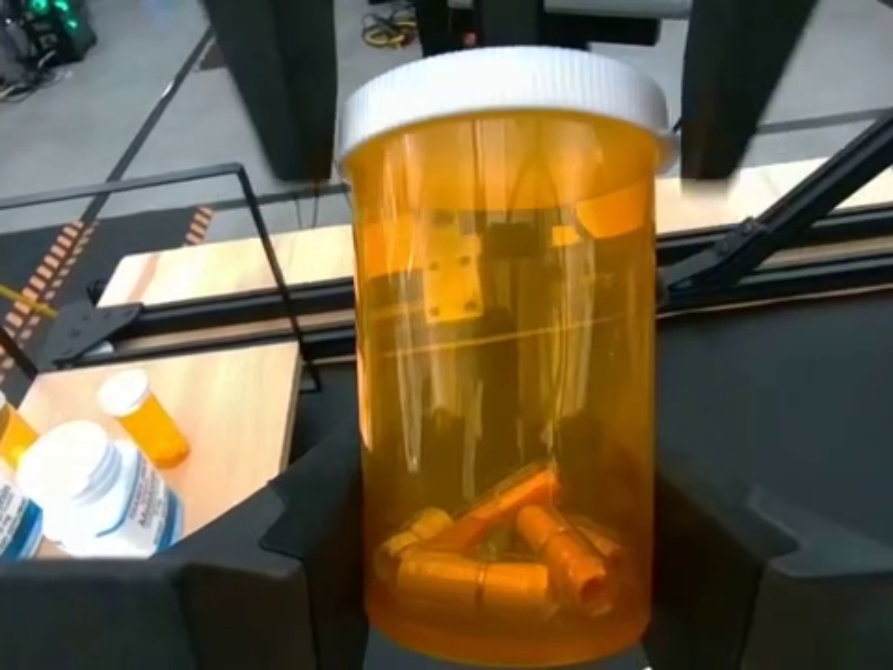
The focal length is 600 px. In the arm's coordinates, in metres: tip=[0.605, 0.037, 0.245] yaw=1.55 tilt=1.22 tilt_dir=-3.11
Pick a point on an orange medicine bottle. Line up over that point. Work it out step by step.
Orange medicine bottle: pixel (505, 373)
Going straight down, the gripper lands at: (488, 446)
Offset right in the image ≈ 0.004 m
Offset up in the image ≈ -0.024 m (measured in the arm's xy plane; from this camera angle, the point appears above the landing spot)
Image right, in the arm's axes = (cos(yaw), sin(yaw)) = (cos(1.55), sin(1.55)) = (0.021, 1.000)
Image up, in the arm's axes = (-sin(yaw), cos(yaw)) = (-1.000, 0.021)
Move = offset right × image right + offset up × image up = 0.004 × (0.021, 1.000) + (-0.024) × (-1.000, 0.021) = (0.024, 0.003) m
Goal = tip + move = (0.605, 0.037) + (0.024, 0.003) = (0.629, 0.040) m
Length of the move = √(0.024² + 0.003²) = 0.024 m
Lined up before moving (within 0.02 m)? 0.024 ≥ 0.02, so no
